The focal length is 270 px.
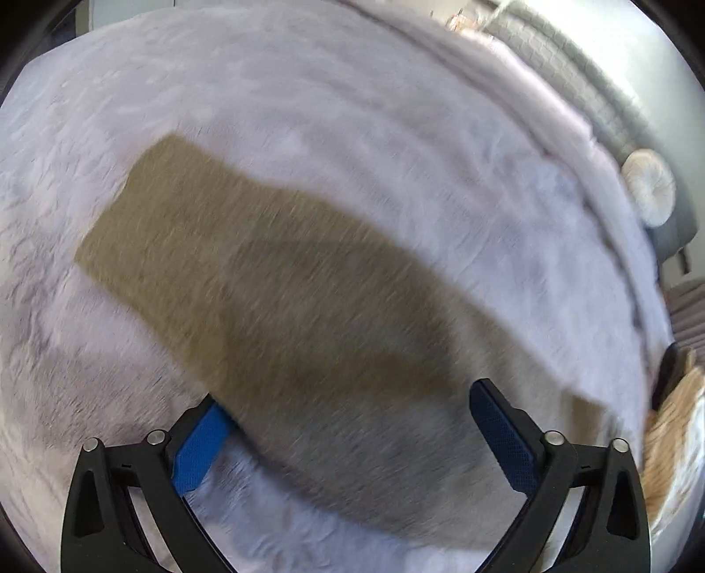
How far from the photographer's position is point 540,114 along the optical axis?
11.64 inches

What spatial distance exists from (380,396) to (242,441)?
6.0 centimetres

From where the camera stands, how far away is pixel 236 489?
0.083m

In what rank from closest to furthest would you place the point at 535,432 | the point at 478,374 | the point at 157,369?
the point at 535,432
the point at 157,369
the point at 478,374

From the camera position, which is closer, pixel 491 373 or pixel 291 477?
pixel 291 477

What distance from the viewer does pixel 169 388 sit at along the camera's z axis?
0.088 meters

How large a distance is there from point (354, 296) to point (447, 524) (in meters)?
0.128

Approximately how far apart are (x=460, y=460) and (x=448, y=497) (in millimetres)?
21

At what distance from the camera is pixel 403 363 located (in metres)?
0.113

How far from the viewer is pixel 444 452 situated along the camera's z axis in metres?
0.107

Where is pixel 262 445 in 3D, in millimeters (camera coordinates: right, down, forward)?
(-36, 57, 91)

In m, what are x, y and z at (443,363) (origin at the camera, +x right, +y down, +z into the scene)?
(0.041, 0.029, 0.116)

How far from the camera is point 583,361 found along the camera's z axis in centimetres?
15.2

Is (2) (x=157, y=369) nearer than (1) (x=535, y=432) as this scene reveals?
No

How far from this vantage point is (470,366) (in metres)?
0.119

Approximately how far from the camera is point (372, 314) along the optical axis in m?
0.115

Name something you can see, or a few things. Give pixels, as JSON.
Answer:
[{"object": "grey quilted cover", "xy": [569, 75]}, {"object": "round cream cushion", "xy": [648, 187]}]
